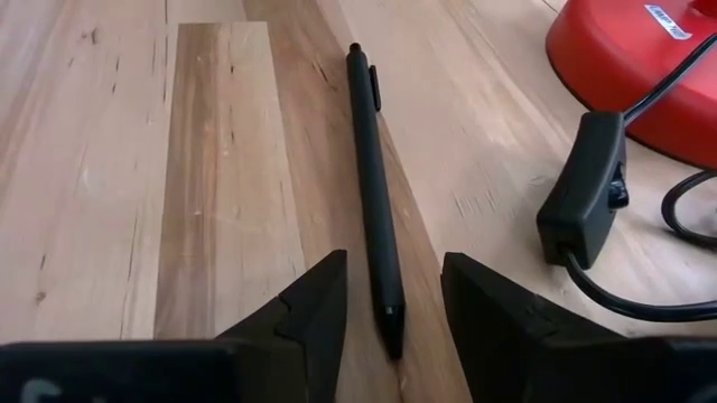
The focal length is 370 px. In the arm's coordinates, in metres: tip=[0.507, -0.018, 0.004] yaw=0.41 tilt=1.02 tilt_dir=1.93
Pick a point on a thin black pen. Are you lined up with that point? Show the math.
Thin black pen: pixel (375, 191)
Spot straight below the gripper: (398, 270)
Error right in the image ≈ -0.007 m
Error up in the image ≈ 0.029 m
Image right, in the arm's axes = (cos(yaw), sin(yaw)) = (cos(0.41), sin(0.41)) = (0.917, 0.399)
Image up, in the arm's axes = (-sin(yaw), cos(yaw)) = (-0.399, 0.917)
Move = error right × image right + error up × image up = -0.007 × (0.917, 0.399) + 0.029 × (-0.399, 0.917) = (-0.018, 0.024) m
Target = tip + move = (0.507, -0.018) + (-0.018, 0.024) = (0.489, 0.006) m
Length of the move = √((-0.018)² + 0.024²) = 0.030 m
Lined up (within 0.02 m)? 0.030 ≥ 0.02, so no
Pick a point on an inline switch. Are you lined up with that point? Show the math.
Inline switch: pixel (583, 196)
Spot straight below the gripper: (398, 270)
Error right in the image ≈ 0.056 m
Error up in the image ≈ 0.018 m
Image right, in the arm's axes = (cos(yaw), sin(yaw)) = (cos(0.41), sin(0.41)) = (0.917, 0.399)
Image up, in the arm's axes = (-sin(yaw), cos(yaw)) = (-0.399, 0.917)
Move = error right × image right + error up × image up = 0.056 × (0.917, 0.399) + 0.018 × (-0.399, 0.917) = (0.044, 0.039) m
Target = tip + move = (0.507, -0.018) + (0.044, 0.039) = (0.551, 0.021) m
Length of the move = √(0.044² + 0.039²) = 0.059 m
Lined up (within 0.02 m)? 0.059 ≥ 0.02, so no
